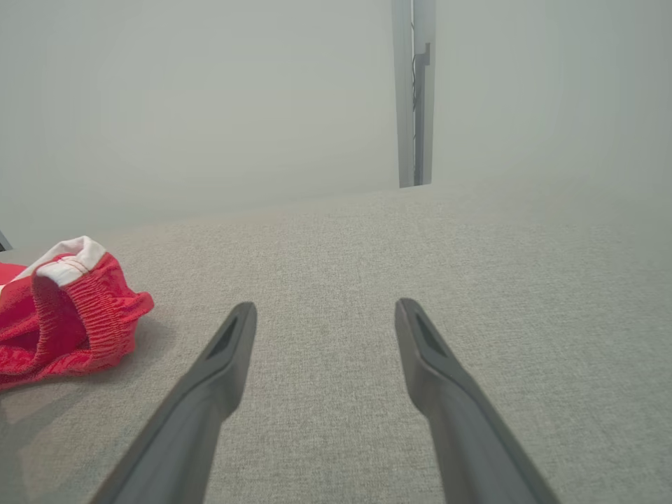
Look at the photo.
1. Taking depth into account, what's the distance between point (262, 415) and point (31, 426)?
0.150m
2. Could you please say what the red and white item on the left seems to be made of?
It seems to be made of soft fabric.
3. What's the distance to the garment @ (5, 330) from the camera position?
0.236m
4. Using depth, how far is point (262, 350) from the garment @ (5, 330)?
0.194m
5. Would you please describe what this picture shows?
Two dark gripper fingers are open over a plain grey surface, with a crumpled red and white piece of cloth at the left and pale panels behind.
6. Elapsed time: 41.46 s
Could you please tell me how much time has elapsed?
The elapsed time is 41.46 s.
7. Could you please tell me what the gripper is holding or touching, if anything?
Nothing
